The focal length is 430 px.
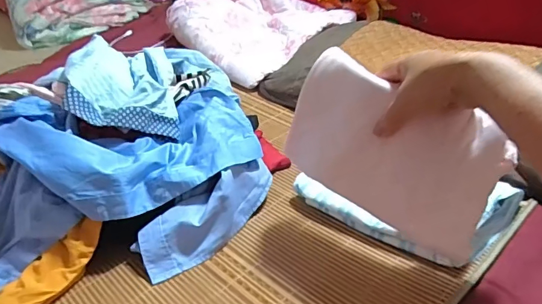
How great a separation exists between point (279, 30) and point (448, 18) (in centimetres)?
39.4

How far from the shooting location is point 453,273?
20.26 inches

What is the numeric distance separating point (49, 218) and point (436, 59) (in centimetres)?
50.9

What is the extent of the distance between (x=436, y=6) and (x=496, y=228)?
56.6cm

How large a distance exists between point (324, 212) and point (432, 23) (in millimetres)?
581

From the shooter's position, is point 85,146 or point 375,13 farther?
point 375,13

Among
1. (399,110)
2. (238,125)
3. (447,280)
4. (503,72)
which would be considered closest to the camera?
(503,72)

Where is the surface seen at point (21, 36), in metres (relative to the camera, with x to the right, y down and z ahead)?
(-0.719, -0.332, 1.247)

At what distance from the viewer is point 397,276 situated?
0.52 metres

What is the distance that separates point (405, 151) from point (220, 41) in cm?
74.1

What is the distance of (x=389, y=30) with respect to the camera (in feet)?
3.15

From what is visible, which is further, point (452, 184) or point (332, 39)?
point (332, 39)

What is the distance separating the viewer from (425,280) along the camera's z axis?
1.667 ft

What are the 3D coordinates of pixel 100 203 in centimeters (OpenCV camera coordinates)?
(-21.9, 6.6, 55.8)

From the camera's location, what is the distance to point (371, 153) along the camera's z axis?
0.48 meters

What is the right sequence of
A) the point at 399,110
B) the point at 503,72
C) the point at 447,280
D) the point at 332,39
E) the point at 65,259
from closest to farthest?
the point at 503,72
the point at 399,110
the point at 447,280
the point at 65,259
the point at 332,39

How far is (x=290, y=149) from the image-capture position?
1.900ft

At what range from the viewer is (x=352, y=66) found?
496 millimetres

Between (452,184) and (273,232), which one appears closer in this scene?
(452,184)

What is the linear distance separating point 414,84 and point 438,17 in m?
0.64

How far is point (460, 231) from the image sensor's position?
1.458 ft

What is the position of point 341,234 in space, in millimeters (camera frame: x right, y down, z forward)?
(98, 114, 599)

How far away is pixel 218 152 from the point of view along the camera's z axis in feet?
2.05
